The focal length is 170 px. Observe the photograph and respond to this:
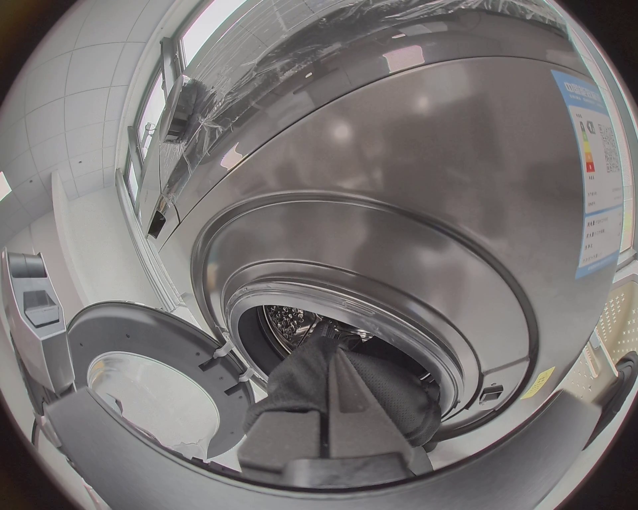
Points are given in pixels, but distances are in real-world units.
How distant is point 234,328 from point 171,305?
132.70 inches

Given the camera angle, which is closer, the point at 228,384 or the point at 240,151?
the point at 240,151

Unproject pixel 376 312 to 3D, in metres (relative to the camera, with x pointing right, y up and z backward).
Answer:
(0.038, -0.039, -0.110)

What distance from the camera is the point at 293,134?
0.078 metres

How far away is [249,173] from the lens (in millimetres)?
99

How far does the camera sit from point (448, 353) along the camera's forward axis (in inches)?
3.92

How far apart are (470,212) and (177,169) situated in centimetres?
21.3

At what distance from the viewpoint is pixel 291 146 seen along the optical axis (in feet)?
0.267

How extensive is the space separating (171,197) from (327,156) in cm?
17.9

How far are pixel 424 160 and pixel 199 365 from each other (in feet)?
1.273

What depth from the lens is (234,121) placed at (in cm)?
8.4

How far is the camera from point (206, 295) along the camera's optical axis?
0.234m

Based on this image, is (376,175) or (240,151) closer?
(376,175)

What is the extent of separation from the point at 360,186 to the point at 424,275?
6.1cm

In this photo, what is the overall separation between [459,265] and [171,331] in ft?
1.210

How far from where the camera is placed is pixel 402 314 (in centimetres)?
10.5

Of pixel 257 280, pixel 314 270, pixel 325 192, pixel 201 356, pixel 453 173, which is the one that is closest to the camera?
pixel 453 173

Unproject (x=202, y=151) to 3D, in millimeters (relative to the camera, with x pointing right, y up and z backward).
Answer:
(-88, 78, -102)

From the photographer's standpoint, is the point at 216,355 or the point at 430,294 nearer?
the point at 430,294

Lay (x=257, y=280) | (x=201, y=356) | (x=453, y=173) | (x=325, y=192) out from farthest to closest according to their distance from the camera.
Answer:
(x=201, y=356), (x=257, y=280), (x=325, y=192), (x=453, y=173)

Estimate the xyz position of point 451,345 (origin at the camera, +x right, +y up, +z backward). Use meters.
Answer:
(0.095, -0.066, -0.098)

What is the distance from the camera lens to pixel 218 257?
6.91 inches

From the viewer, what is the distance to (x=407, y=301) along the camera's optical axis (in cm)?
10.2
